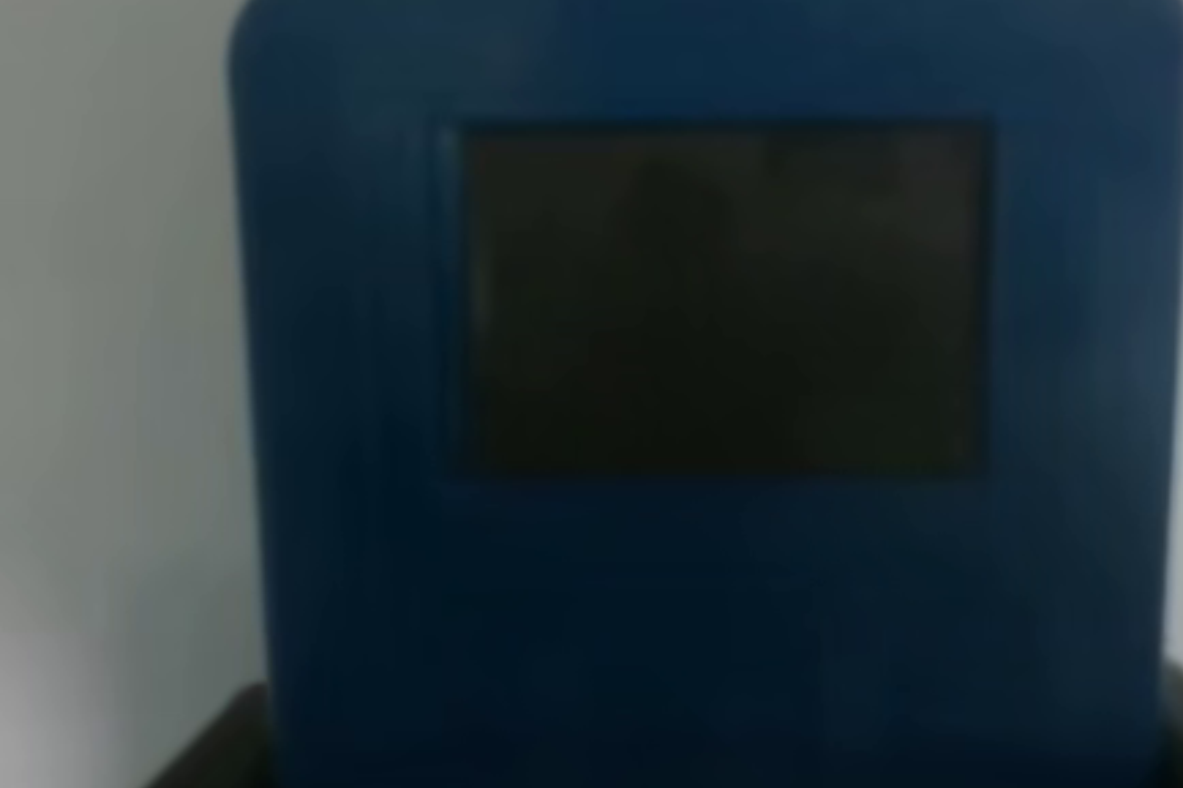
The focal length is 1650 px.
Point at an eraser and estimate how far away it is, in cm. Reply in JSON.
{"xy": [712, 170], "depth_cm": 9.2}
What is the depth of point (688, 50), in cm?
9.1
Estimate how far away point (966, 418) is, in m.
0.09
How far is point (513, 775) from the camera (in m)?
0.10
